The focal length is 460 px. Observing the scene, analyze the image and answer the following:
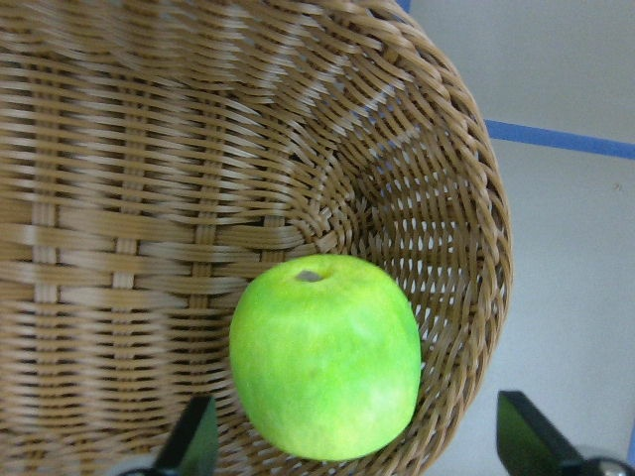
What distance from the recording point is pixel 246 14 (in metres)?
0.18

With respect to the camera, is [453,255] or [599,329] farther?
[599,329]

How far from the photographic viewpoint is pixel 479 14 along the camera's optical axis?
26.7 cm

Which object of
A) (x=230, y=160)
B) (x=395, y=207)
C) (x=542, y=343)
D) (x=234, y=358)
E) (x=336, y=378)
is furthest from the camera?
(x=542, y=343)

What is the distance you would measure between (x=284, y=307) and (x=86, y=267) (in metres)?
0.09

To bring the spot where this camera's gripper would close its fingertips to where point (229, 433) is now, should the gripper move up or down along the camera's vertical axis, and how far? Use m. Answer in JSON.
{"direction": "down", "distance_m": 0.043}

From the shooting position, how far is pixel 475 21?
0.875 ft

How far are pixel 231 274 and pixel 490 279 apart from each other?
12.3cm

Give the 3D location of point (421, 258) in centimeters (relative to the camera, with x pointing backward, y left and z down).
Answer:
(-23.5, -5.0, 1.2)

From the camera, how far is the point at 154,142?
20.7 centimetres

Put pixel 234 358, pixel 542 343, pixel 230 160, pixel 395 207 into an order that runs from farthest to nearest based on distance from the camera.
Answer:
pixel 542 343 → pixel 395 207 → pixel 230 160 → pixel 234 358

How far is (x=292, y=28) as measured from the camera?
0.593 feet

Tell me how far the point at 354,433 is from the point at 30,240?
6.23 inches

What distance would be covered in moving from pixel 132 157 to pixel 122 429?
0.13 m

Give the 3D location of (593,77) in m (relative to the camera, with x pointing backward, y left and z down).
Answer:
(-0.299, -0.177, -0.103)

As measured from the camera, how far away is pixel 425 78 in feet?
0.60

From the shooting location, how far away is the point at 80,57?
0.19 m

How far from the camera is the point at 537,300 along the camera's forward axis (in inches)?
12.64

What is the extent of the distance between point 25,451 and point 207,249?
0.12 m

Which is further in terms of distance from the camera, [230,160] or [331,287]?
[230,160]

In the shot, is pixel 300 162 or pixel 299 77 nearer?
pixel 299 77

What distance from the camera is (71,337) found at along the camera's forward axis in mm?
211

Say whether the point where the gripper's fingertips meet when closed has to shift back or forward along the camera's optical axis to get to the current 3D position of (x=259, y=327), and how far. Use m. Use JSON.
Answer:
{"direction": "forward", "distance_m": 0.029}

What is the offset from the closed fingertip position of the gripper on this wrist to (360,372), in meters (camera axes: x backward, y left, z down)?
(-0.017, -0.004, -0.007)

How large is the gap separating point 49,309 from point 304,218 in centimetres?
12.4

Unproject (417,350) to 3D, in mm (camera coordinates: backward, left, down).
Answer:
(-197, -40, 50)

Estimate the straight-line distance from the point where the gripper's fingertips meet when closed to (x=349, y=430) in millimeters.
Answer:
25
